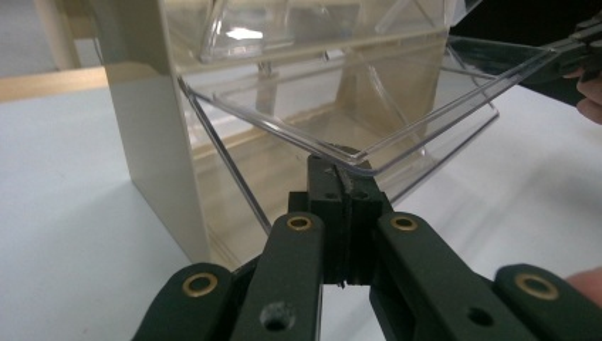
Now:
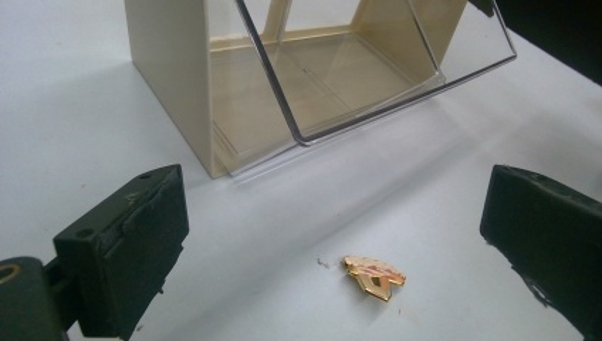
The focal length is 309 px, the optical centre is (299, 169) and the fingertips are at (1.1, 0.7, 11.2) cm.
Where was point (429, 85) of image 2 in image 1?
[420, 167]
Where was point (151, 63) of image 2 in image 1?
[146, 178]
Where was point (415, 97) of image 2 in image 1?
[412, 184]
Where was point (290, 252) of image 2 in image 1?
out of view
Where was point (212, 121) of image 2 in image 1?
[208, 231]
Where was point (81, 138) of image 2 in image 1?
[83, 273]
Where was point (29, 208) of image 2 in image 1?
out of view
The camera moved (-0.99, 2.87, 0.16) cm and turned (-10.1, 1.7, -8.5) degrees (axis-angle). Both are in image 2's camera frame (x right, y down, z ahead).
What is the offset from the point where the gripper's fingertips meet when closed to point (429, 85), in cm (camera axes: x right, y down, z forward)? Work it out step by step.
Same point in image 1: (420, 167)
Lens distortion: small
Without the rotation = (420, 167) rotated by (10.1, -1.7, 8.5) degrees = (414, 130)
Parallax in y = 130 - 85 = 45 px
Pixels from centre = 130 - 169 = -39 px
Depth = (focal length · move down - pixels from centre · move ahead) / parallax = (309 · 2.87 - (-39) · 0.16) / 45 = (886.83 - (-6.24)) / 45 = 893.07 / 45 = 19.8 cm
Right of the camera = (x - centre x) · depth / focal length = (429 - 299) · 19.8 / 309 = 8.3 cm
Down from the camera = (y - centre y) · depth / focal length = (85 - 169) · 19.8 / 309 = -5.4 cm
From the fingertips = (right, down, depth) - fingertips = (8.3, -5.4, 19.8) - (1.1, 0.7, 11.2) = (7.2, -6.1, 8.6) cm
If I closed now, would that point be between the fingertips? no
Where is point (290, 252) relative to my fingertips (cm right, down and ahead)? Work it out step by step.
Same point in image 1: out of view, so can't triangulate
Depth by eye ≈ 17.9 cm
Right of the camera = (x - centre x) · depth / focal length = (290 - 299) · 17.9 / 309 = -0.5 cm
Down from the camera = (y - centre y) · depth / focal length = (252 - 169) · 17.9 / 309 = 4.8 cm
From the fingertips = (right, down, depth) - fingertips = (-0.5, 4.8, 17.9) - (1.1, 0.7, 11.2) = (-1.6, 4.1, 6.7) cm
If I closed now, would that point be between the fingertips? no
